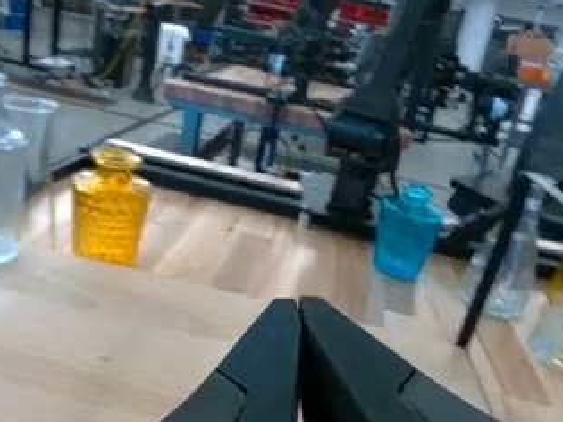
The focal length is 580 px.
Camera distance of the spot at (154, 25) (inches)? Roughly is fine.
About 168 inches from the camera.
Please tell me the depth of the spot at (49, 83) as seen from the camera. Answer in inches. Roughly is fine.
I'd say 171 inches.
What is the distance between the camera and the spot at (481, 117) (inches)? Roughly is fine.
Around 73 inches.
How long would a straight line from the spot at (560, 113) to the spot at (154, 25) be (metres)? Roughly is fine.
I get 2.82 metres.
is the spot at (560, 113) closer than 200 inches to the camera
yes
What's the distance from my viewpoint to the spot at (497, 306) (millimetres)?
Looks like 605 millimetres.
